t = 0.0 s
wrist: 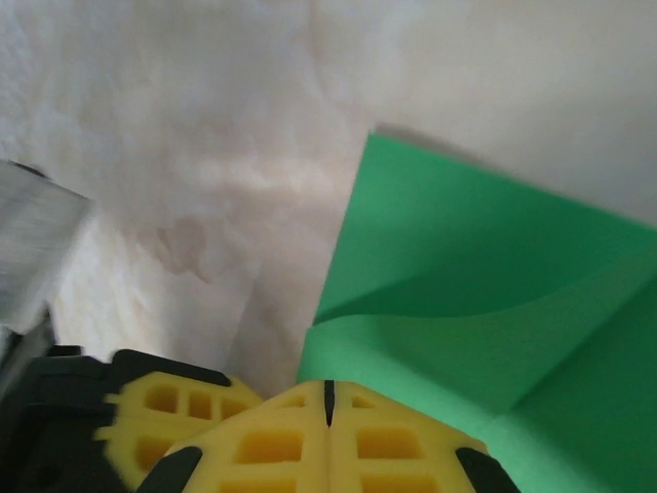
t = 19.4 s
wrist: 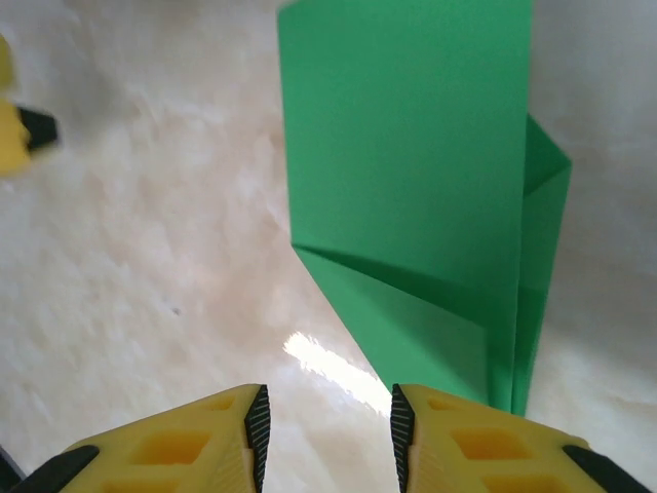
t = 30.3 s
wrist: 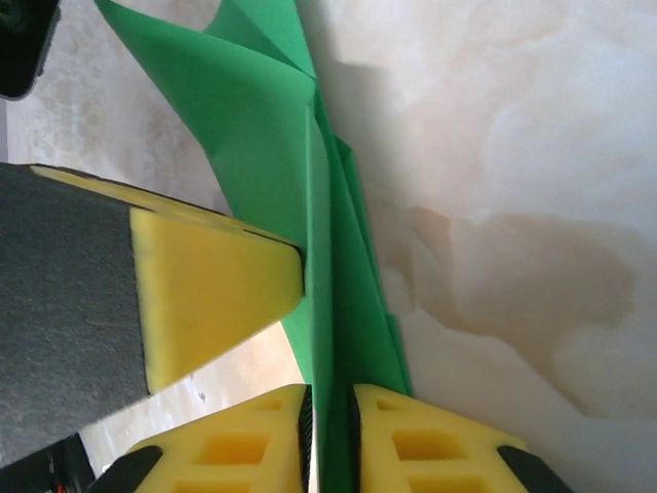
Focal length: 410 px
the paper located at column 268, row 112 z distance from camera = 10.7 cm
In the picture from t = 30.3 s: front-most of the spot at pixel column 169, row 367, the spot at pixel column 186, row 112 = The spot at pixel column 169, row 367
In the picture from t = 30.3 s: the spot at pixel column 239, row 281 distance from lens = 7.7 cm
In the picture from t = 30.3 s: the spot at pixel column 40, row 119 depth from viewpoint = 31.0 cm
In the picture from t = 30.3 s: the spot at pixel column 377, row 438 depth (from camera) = 6.7 cm
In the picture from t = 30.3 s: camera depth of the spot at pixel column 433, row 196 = 8.0 cm
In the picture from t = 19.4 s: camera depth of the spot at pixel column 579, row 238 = 12.8 cm
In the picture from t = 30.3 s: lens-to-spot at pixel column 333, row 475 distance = 9.4 cm
